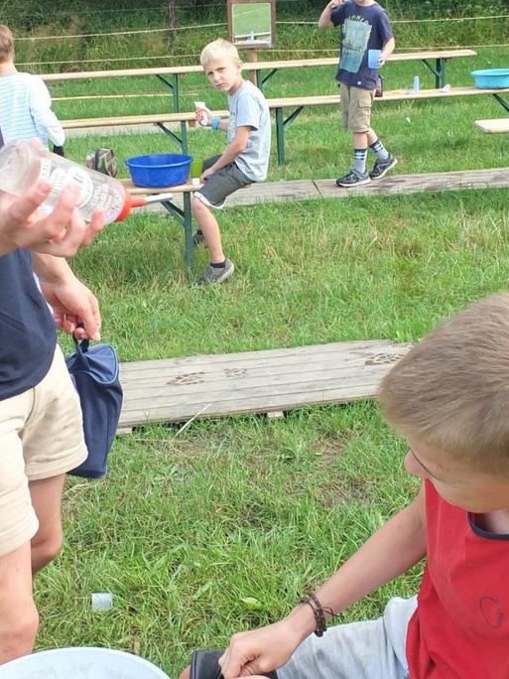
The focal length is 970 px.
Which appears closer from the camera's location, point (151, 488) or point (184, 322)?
point (151, 488)

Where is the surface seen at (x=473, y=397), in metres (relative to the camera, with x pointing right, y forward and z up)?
(0.30, 1.33, -0.08)

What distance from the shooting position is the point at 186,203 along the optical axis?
17.4 ft

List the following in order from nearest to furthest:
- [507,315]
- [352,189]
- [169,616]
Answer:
1. [507,315]
2. [169,616]
3. [352,189]

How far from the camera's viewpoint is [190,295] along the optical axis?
511cm

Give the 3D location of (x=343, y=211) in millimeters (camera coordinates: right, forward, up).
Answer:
(584, 6279, 835)

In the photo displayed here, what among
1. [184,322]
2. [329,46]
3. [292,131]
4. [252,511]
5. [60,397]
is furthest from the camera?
[329,46]

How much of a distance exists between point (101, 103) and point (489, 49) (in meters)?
5.80

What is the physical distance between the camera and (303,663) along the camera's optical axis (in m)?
1.84

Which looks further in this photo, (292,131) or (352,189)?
(292,131)

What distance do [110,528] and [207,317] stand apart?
1851 millimetres

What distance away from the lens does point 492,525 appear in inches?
58.3

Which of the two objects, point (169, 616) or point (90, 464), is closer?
point (90, 464)

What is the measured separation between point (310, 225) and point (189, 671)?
4.46m

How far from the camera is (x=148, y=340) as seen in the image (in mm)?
4578

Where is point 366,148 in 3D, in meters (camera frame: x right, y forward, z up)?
(0.84, 7.22, 1.44)

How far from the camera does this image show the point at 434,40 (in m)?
14.6

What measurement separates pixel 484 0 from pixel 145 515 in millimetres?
14538

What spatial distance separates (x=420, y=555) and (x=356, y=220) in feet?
14.5

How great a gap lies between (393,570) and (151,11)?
52.3ft

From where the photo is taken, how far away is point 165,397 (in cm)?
390

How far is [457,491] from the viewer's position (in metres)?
1.39

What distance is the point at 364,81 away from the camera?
737 centimetres
